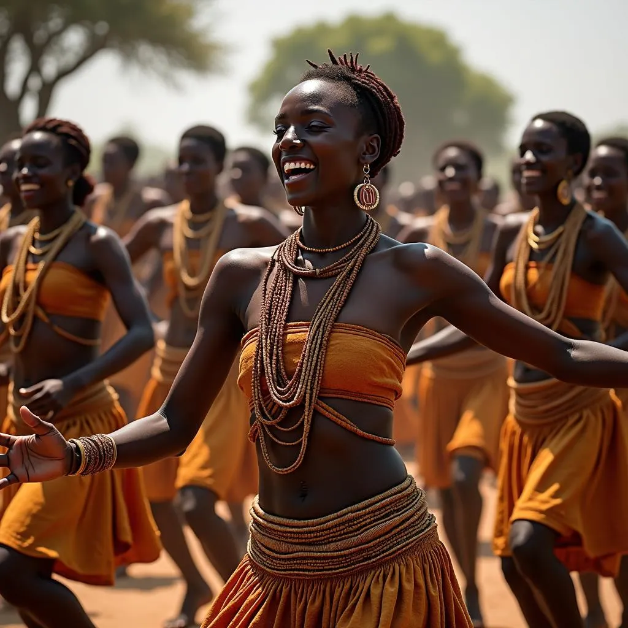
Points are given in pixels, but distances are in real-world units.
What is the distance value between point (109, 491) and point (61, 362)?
664 millimetres

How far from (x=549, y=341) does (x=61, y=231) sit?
4.28m

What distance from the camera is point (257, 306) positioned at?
6683 mm

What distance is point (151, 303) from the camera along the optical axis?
19.4 meters

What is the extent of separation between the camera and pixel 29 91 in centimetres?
5606

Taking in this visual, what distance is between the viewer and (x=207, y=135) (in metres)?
14.2

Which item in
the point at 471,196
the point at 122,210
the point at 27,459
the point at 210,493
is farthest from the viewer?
the point at 122,210

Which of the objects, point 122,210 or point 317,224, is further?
point 122,210

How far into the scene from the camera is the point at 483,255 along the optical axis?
52.1ft

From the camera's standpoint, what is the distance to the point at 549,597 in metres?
9.24

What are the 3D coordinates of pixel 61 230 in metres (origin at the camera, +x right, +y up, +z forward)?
(-1.15, 0.38, 10.31)

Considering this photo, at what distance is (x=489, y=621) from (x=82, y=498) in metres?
4.15

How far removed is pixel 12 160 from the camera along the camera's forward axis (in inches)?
580

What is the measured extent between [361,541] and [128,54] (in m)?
63.4

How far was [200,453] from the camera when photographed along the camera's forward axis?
1234 centimetres

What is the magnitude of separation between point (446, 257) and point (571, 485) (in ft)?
11.5

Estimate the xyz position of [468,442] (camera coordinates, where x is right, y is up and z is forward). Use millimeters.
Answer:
(928, -773, 13587)

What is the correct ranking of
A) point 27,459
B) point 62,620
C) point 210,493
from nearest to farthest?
point 27,459, point 62,620, point 210,493

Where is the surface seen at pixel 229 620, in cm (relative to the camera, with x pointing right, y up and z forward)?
(-24, -88, 649)

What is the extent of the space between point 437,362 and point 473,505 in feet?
6.54

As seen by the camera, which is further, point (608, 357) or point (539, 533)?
point (539, 533)

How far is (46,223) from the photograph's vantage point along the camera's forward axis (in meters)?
10.5

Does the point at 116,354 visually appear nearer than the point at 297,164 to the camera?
No
